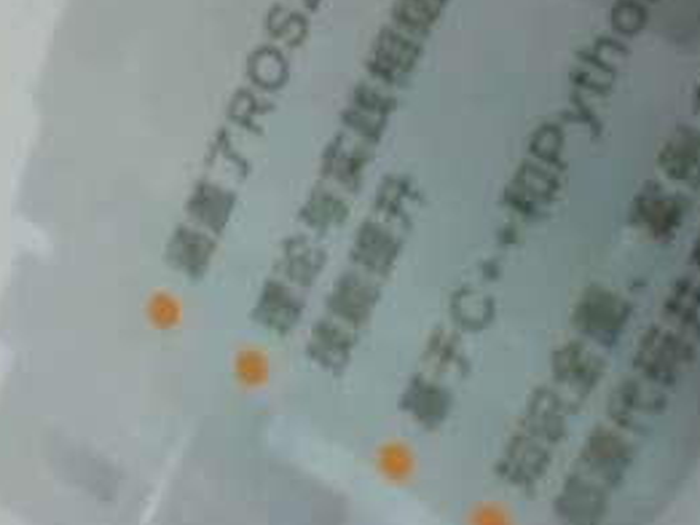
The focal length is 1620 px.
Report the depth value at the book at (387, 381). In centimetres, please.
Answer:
12.2
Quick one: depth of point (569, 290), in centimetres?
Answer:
11.7
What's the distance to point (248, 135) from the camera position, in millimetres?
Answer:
124
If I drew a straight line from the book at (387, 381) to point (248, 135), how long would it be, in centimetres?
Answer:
2.1
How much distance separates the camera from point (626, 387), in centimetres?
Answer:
11.6
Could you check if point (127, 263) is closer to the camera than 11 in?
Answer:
Yes
